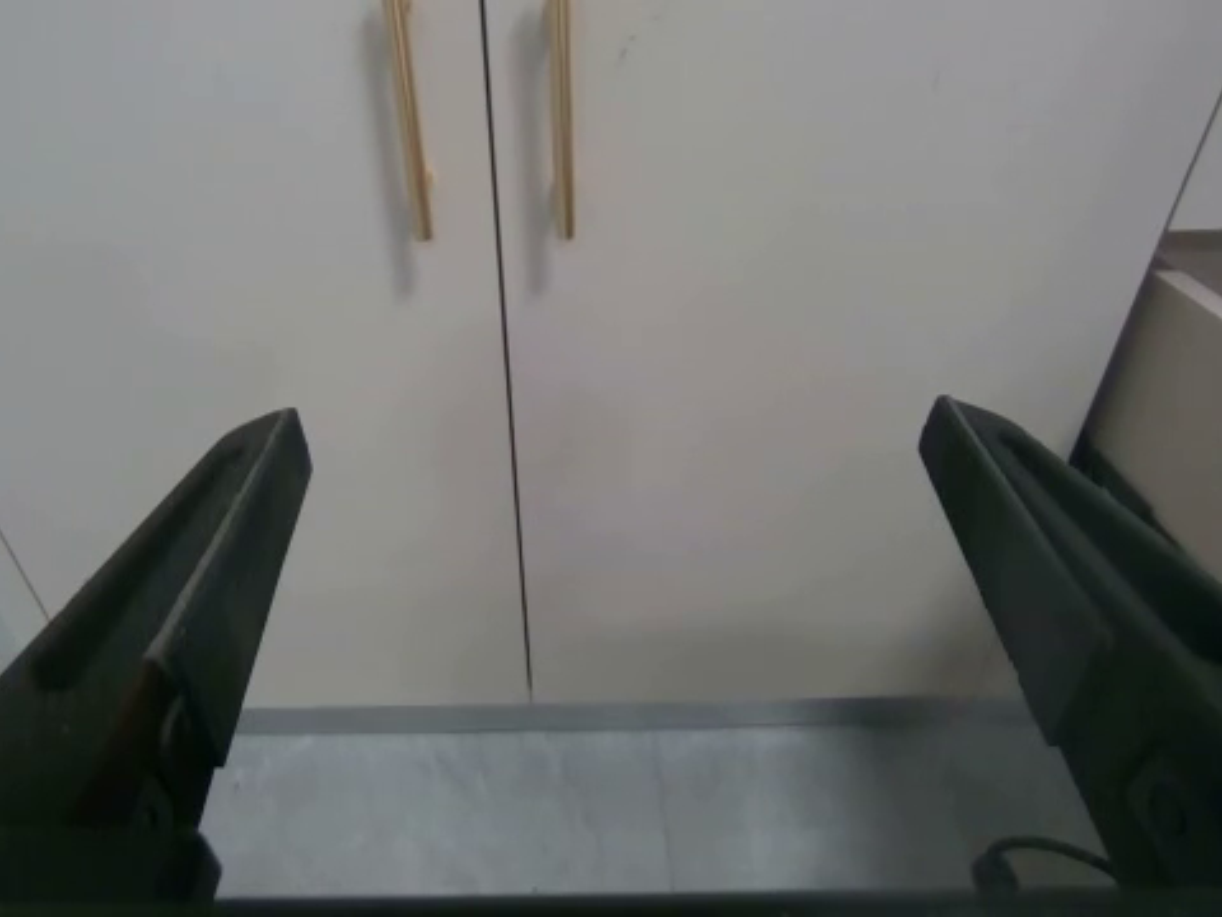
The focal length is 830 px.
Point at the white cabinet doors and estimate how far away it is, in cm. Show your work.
Pixel: (767, 332)
Opposite edges: (510, 350), (1111, 350)
Apparent size = 1111 − 510 = 601 px
Real size ≈ 40.5 cm
Depth = focal length × real size / apparent size = 830 × 40.5 / 601 = 55.9 cm
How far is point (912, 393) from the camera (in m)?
0.575
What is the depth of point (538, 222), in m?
0.498
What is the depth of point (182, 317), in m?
0.529
